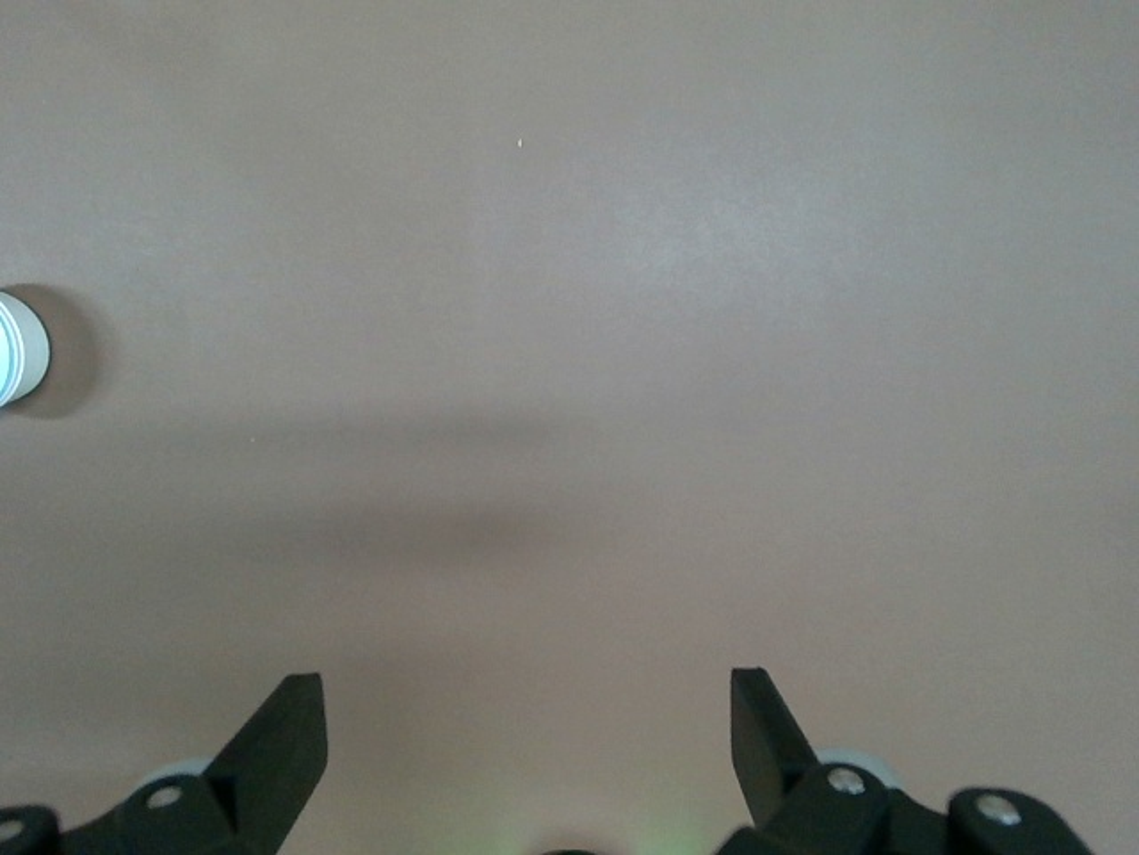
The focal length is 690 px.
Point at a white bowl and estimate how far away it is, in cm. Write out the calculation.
Pixel: (25, 351)
Edge pixels: (24, 305), (24, 394)
Size in the image = 394 - 305 = 89 px
Physical size ≈ 7.9 cm
Distance from the camera = focal length * physical size / size in the image = 690 * 7.9 / 89 = 61.2 cm
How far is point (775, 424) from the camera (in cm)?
61.4
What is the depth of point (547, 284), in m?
0.60
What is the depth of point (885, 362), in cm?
60.1
